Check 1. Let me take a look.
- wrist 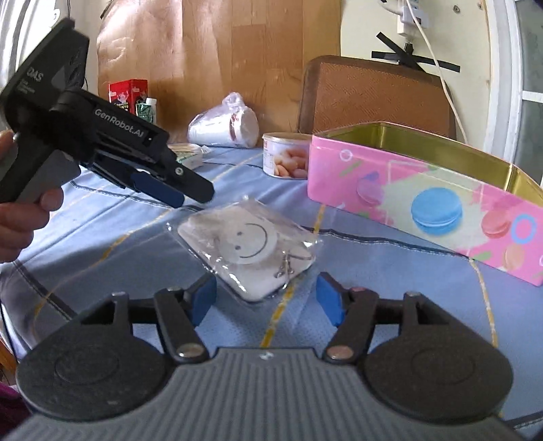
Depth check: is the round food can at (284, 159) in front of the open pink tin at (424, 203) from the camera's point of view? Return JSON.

{"answer": false}

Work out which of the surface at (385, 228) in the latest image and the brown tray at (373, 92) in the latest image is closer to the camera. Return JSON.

{"answer": "surface at (385, 228) in the latest image"}

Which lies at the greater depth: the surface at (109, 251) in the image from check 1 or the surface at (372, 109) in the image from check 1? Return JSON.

{"answer": "surface at (372, 109) in the image from check 1"}

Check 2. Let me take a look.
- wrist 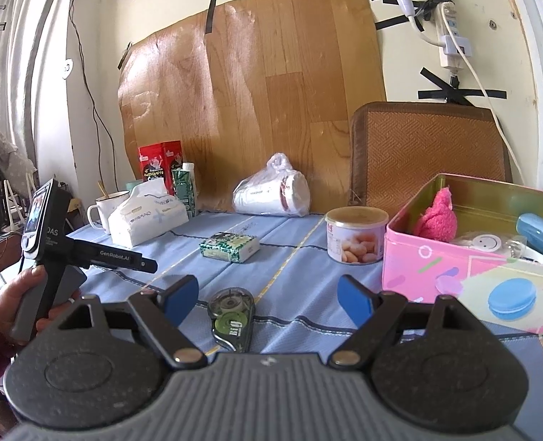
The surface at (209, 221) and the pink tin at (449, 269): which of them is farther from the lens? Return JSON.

{"answer": "surface at (209, 221)"}

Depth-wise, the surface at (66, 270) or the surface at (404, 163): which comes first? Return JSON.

{"answer": "surface at (66, 270)"}

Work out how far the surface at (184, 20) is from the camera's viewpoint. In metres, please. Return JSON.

{"answer_m": 0.544}

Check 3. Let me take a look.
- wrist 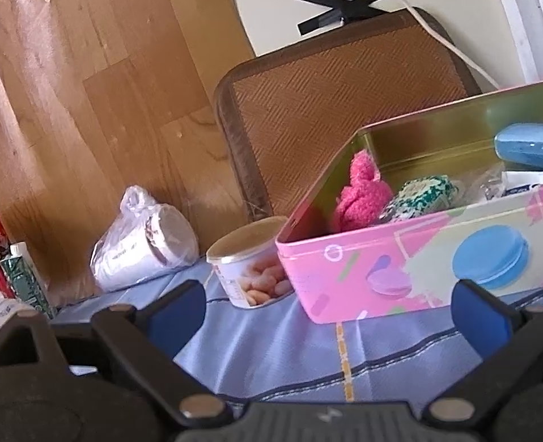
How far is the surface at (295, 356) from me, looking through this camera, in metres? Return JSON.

{"answer_m": 0.277}

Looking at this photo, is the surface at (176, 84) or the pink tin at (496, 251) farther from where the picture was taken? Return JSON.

{"answer": "surface at (176, 84)"}

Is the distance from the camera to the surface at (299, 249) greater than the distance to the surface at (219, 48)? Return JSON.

{"answer": false}

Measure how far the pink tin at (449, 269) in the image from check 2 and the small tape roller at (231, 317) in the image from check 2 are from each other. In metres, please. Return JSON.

{"answer_m": 0.201}

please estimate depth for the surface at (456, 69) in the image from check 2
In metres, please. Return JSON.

{"answer_m": 0.382}

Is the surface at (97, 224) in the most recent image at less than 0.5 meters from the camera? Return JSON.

{"answer": false}

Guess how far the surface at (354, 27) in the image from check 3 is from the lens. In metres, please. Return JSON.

{"answer_m": 0.540}

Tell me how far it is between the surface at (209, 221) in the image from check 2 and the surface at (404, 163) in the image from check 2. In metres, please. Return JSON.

{"answer_m": 0.416}

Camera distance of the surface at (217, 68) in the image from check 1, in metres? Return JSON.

{"answer_m": 0.552}

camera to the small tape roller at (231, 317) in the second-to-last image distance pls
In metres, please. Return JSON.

{"answer_m": 0.233}

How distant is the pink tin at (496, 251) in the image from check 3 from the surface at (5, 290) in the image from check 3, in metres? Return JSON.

{"answer_m": 0.652}

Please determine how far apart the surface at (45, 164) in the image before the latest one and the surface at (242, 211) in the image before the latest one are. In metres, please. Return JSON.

{"answer_m": 0.883}

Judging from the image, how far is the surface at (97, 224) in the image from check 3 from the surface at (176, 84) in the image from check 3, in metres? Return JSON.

{"answer_m": 0.260}

